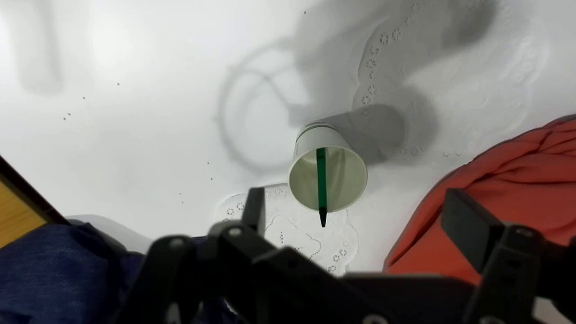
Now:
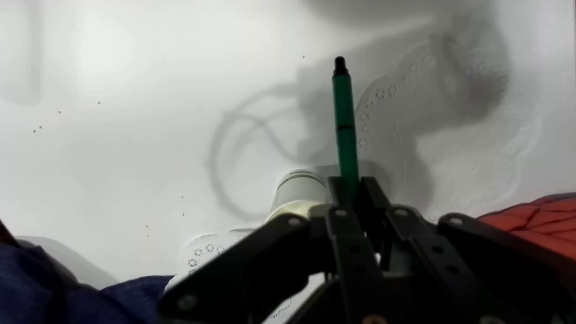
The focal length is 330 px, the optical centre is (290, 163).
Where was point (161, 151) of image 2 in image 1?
[182, 123]
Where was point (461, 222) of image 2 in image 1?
on the gripper
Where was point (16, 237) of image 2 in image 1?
[66, 217]
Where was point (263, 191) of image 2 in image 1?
[282, 148]
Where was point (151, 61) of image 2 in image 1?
[160, 36]
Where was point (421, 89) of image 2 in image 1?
[425, 28]
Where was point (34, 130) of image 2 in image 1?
[64, 118]
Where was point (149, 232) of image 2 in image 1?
[182, 199]
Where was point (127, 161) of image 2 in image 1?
[152, 136]
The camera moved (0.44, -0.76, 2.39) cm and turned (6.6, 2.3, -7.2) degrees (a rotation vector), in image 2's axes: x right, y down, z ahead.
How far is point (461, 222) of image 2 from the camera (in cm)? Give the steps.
In image 1: it moves with the camera, so can't triangulate
Estimated depth ≈ 11.9 cm
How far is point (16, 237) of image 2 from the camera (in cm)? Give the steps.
In image 1: (66, 217)
Lens distortion: small
With the camera's turn undone = (66, 217) rotated by (-6.6, -2.3, 7.2) degrees = (33, 228)
Parallax in x = 33 - 16 = 17 px
Pixels from centre = 33 - 290 = -257 px
Depth = (focal length × move right - pixels from centre × move ahead) / parallax = (330 × 0.44 - (-257) × 2.39) / 17 = (145.2 - (-614.23)) / 17 = 759.43 / 17 = 44.7 cm
